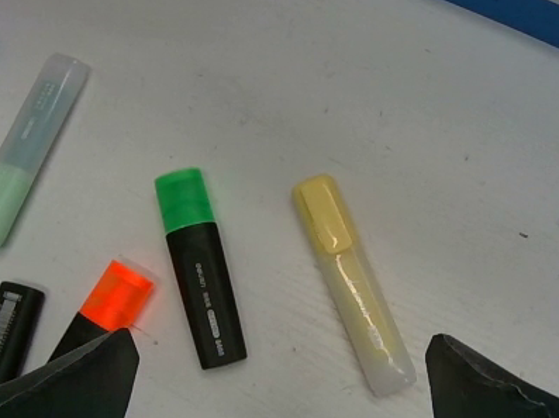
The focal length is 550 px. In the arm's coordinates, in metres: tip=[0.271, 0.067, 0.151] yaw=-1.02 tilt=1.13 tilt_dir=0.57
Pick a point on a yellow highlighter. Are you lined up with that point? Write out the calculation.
Yellow highlighter: at (373, 332)
Where the gripper would land if it went straight down: (301, 382)
Error right in the picture ≈ 0.035 m
Error up in the picture ≈ 0.023 m
Picture right, in the arm's axes = (cos(yaw), sin(yaw)) = (cos(-1.02), sin(-1.02)) = (0.523, -0.852)
Picture up, in the arm's axes = (-sin(yaw), cos(yaw)) = (0.852, 0.523)
Move = error right × picture right + error up × picture up = 0.035 × (0.523, -0.852) + 0.023 × (0.852, 0.523) = (0.038, -0.018) m
Target = tip + move = (0.271, 0.067) + (0.038, -0.018) = (0.309, 0.049) m
Distance to move = √(0.038² + (-0.018)²) = 0.042 m
Lined up (within 0.02 m)? 0.042 ≥ 0.02, so no
